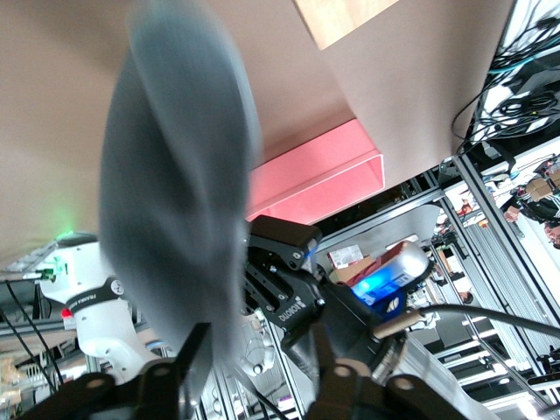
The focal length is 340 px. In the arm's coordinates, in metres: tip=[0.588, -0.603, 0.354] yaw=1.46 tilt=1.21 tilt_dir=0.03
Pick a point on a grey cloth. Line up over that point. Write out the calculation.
Grey cloth: at (184, 135)
Going straight down, the gripper lands at: (196, 151)
Error right in the image ~ -0.004 m
Error up in the image ~ -0.001 m
Image right, in the arm's axes = (cos(yaw), sin(yaw)) = (cos(1.46), sin(1.46)) = (0.111, 0.994)
Image up, in the arm's axes = (-sin(yaw), cos(yaw)) = (-0.994, 0.111)
Move = error right * image right + error up * image up = -0.004 * (0.111, 0.994) + (-0.001) * (-0.994, 0.111) = (0.001, -0.004) m
New position = tip + move = (0.588, -0.603) + (0.001, -0.004) = (0.589, -0.607) m
Distance to move = sqrt(0.001**2 + (-0.004)**2) = 0.004 m
Lined up before moving (within 0.02 m)? 0.004 < 0.02, so yes
